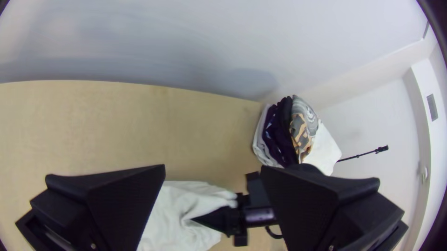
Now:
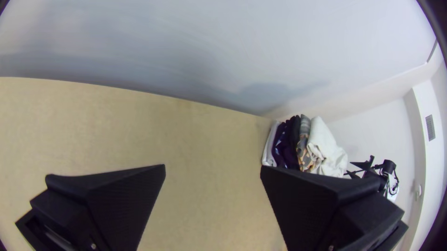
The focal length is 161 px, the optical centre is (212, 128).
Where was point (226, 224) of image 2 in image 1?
hidden
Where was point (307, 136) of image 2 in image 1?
[301, 115]
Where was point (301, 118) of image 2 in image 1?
[293, 98]
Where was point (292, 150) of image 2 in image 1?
[285, 132]
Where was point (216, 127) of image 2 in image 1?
[198, 112]
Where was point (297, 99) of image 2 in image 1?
[290, 82]
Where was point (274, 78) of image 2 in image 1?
[259, 59]
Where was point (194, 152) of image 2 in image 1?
[173, 138]
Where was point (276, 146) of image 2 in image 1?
[267, 129]
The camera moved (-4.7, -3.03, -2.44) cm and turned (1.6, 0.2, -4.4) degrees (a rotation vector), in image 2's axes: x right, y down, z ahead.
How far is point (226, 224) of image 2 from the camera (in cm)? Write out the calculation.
Same point in image 1: hidden, so can't triangulate
Depth ≈ 37.1 cm
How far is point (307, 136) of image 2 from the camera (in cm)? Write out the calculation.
Same point in image 1: (301, 115)
Lens distortion: too large to triangulate
Depth ≈ 44.7 cm
